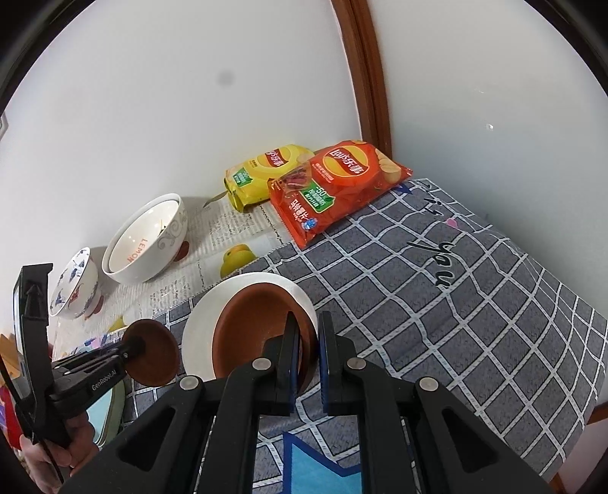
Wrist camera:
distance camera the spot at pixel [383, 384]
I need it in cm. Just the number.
6.3
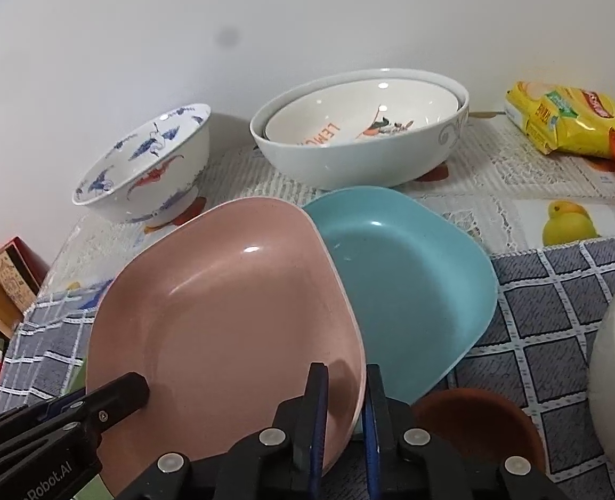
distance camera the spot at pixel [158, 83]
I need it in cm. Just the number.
36.0
